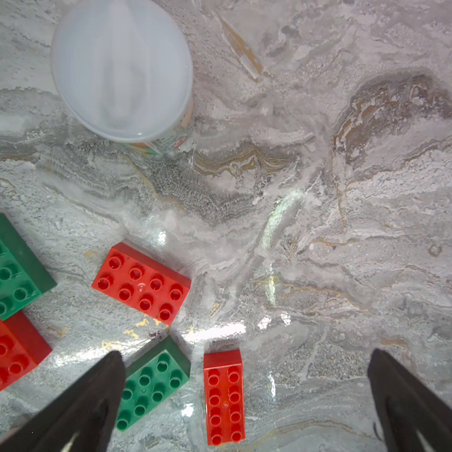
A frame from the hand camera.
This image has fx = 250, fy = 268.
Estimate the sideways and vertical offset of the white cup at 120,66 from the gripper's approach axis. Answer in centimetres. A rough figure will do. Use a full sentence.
The in-plane displacement from the gripper axis to the white cup at 120,66 amounts to 6 centimetres left and 10 centimetres up.
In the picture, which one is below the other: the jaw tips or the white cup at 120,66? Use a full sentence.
In the picture, the jaw tips are below the white cup at 120,66.
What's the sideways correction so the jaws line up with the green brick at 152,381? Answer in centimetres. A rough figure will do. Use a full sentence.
The side offset from the fingertips to the green brick at 152,381 works out to 7 centimetres left.
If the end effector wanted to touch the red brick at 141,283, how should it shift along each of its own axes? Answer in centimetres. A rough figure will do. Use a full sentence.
The hand-frame displacement from the fingertips to the red brick at 141,283 is 8 centimetres left, 4 centimetres down and 9 centimetres forward.
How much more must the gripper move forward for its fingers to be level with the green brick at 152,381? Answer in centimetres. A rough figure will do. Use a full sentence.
The along-axis distance from the fingertips to the green brick at 152,381 works out to 6 centimetres.
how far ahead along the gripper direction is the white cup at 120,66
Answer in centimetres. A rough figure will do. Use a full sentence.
Depth-wise, along the approach, the white cup at 120,66 lies in front of the fingers by 8 centimetres.
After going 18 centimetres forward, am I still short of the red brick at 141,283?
no
